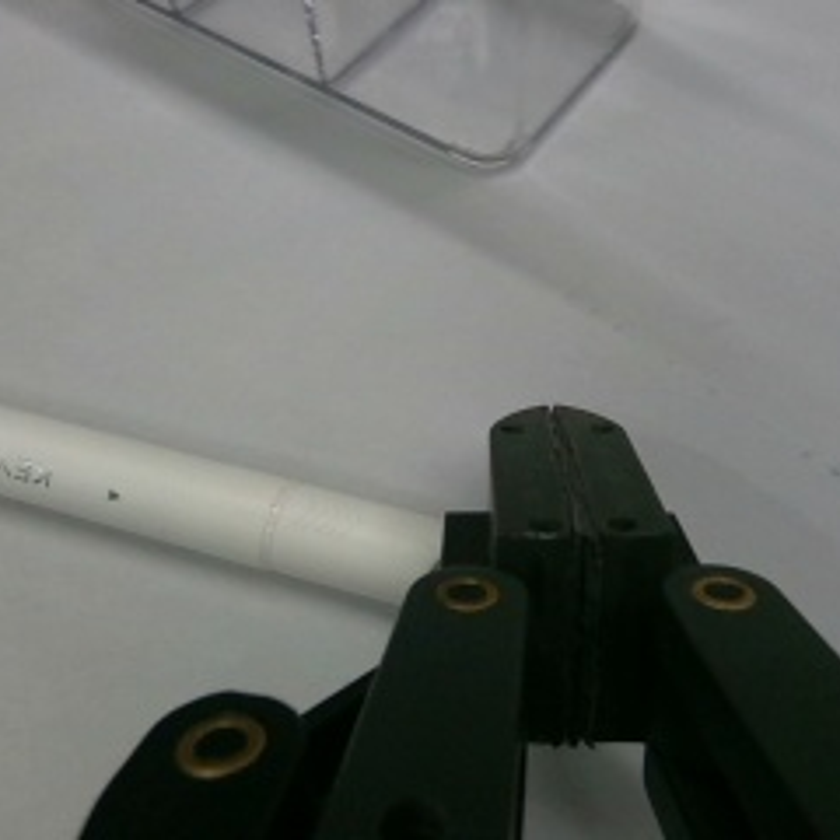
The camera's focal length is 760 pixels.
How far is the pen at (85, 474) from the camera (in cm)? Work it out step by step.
Physical size ≈ 1.3 cm
Edges: (74, 517), (96, 433)
Apparent size = √((96 − 74)² + (517 − 433)²) = 87 px
Depth = focal length × physical size ÷ apparent size = 760 × 1.3 ÷ 87 = 11.4 cm
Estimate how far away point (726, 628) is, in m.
0.06
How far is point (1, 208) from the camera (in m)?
0.14
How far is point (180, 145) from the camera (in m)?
0.15
